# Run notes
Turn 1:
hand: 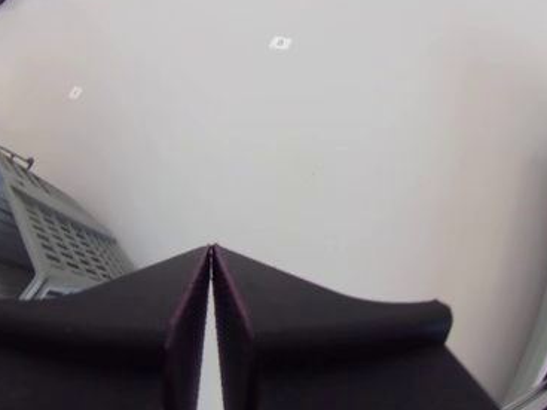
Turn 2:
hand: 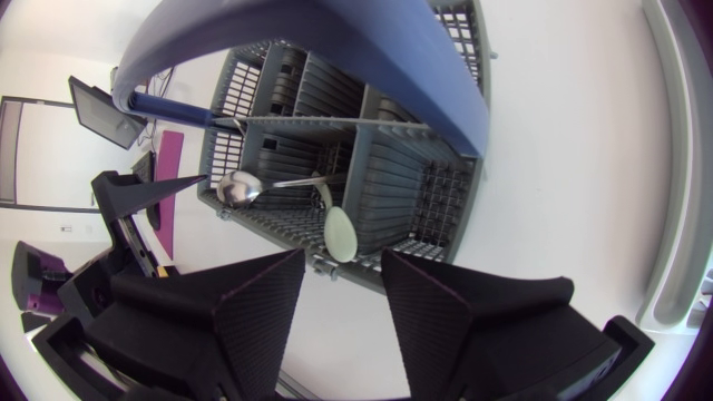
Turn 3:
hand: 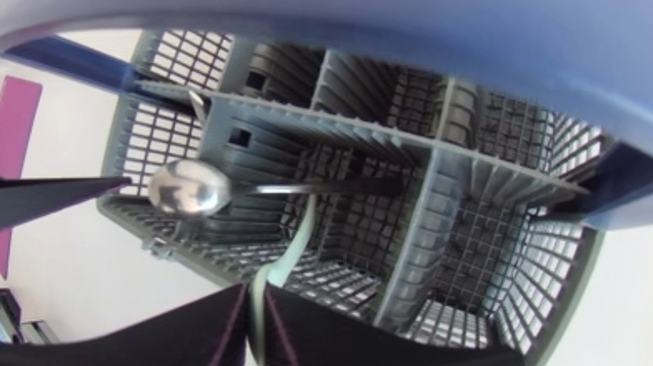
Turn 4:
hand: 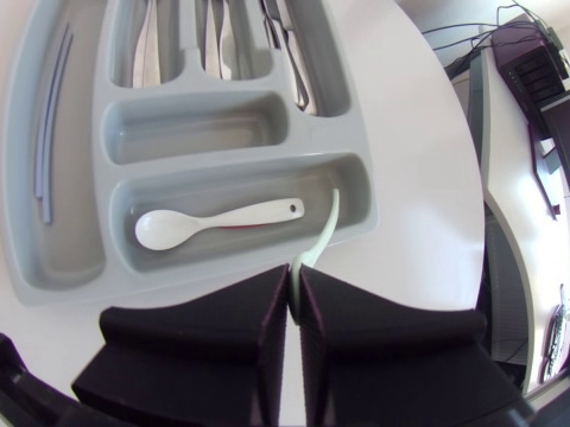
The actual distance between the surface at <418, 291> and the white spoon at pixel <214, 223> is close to 23.1 centimeters.
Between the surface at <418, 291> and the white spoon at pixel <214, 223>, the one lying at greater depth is the surface at <418, 291>.
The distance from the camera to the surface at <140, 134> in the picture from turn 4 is 17.2 centimeters.
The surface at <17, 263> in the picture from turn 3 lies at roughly 44.7 centimeters from the camera.
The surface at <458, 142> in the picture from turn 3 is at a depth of 13.9 centimeters.
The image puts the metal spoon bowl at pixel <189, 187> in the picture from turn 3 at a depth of 16.0 centimeters.
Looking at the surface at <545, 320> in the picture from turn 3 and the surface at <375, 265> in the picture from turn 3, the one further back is the surface at <375, 265> in the picture from turn 3.
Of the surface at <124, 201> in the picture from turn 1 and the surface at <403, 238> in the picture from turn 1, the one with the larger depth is the surface at <124, 201> in the picture from turn 1.
